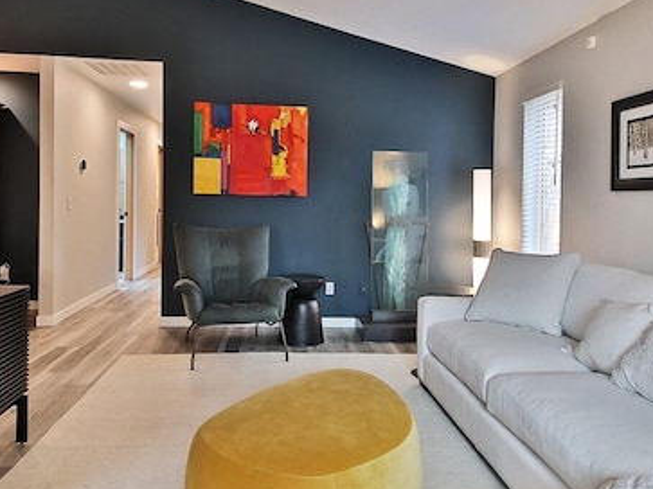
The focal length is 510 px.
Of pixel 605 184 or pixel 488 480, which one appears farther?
pixel 605 184

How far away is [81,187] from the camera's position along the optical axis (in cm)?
511

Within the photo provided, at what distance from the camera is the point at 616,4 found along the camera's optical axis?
307 centimetres

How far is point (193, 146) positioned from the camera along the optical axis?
14.7 feet

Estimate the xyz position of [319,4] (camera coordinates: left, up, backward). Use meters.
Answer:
(0.06, 1.99, -4.09)

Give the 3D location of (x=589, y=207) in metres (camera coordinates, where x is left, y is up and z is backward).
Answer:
(-1.80, 0.26, -3.50)

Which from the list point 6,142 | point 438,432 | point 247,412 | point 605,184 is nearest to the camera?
point 247,412

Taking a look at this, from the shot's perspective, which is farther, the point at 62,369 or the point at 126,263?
the point at 126,263

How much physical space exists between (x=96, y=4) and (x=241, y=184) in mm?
2006

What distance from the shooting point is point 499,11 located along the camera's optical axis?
349 cm

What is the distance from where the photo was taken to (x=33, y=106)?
5071 millimetres

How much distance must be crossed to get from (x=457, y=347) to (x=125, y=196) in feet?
19.0

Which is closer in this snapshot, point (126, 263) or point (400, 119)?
point (400, 119)

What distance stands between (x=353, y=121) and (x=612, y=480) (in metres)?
3.79

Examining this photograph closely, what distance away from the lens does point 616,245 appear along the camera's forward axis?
10.6 feet

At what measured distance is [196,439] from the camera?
166 cm

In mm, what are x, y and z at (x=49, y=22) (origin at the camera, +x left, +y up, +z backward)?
(2384, 1916, -4220)

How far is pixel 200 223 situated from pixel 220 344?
1.14 m

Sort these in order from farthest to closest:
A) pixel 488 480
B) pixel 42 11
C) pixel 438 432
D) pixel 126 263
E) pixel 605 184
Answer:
pixel 126 263, pixel 42 11, pixel 605 184, pixel 438 432, pixel 488 480

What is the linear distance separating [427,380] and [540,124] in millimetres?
2303

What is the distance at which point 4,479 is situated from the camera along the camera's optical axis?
2.11 metres

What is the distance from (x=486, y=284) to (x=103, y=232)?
14.9ft

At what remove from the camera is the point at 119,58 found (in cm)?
436
